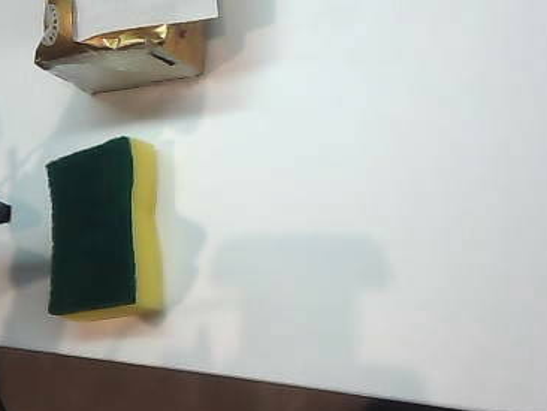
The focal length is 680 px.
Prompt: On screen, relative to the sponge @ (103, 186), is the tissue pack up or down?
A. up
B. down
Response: A

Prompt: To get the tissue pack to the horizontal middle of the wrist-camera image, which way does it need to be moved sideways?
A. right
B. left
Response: A

